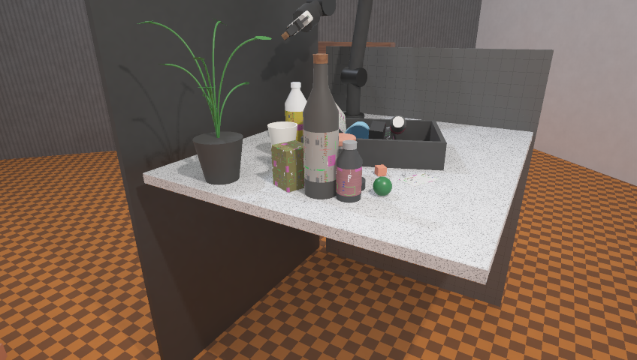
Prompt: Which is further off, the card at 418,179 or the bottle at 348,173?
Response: The card

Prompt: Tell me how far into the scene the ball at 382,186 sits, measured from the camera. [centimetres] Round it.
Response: Approximately 82 centimetres

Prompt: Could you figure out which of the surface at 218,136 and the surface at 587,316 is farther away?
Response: The surface at 587,316

